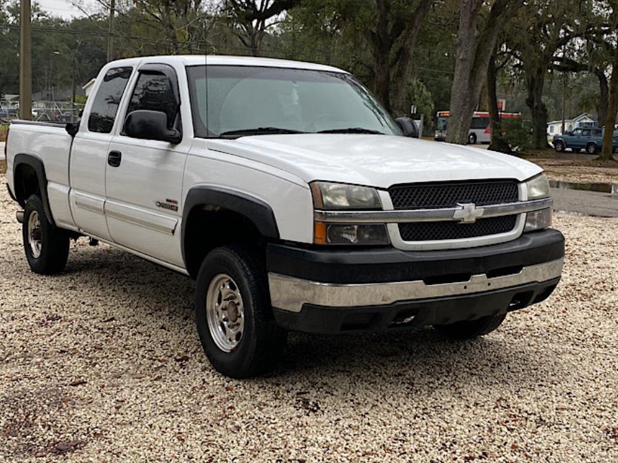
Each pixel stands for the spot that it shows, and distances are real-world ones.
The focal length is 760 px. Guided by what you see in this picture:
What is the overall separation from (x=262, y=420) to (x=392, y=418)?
2.22 feet

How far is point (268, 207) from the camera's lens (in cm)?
408

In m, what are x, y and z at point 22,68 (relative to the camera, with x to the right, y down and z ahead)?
(-6.61, -3.77, 17.53)

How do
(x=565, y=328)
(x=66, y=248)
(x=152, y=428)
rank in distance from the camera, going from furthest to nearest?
(x=66, y=248), (x=565, y=328), (x=152, y=428)

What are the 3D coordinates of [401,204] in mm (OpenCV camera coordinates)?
(485, -143, 4014)

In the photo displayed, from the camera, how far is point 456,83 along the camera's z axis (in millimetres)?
19103

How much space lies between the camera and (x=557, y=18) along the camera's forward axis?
31.2 metres

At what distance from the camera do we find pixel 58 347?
16.8ft

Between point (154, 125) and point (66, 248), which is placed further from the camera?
point (66, 248)

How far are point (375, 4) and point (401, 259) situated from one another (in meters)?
24.8

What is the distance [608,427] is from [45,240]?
16.7 ft

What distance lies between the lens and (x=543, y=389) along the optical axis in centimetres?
453

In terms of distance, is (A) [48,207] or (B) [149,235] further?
(A) [48,207]

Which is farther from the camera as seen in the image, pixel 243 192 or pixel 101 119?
pixel 101 119

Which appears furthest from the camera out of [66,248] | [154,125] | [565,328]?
[66,248]

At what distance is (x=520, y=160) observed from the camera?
15.8 ft

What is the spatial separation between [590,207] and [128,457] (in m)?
13.1

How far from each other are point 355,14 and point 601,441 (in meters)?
24.2

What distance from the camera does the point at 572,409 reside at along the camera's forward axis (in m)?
4.24

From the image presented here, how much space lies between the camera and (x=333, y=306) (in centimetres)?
387

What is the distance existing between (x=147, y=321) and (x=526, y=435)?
3055mm

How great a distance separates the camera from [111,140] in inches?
225

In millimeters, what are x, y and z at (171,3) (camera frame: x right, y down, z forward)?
(-6209, -10324, 34266)
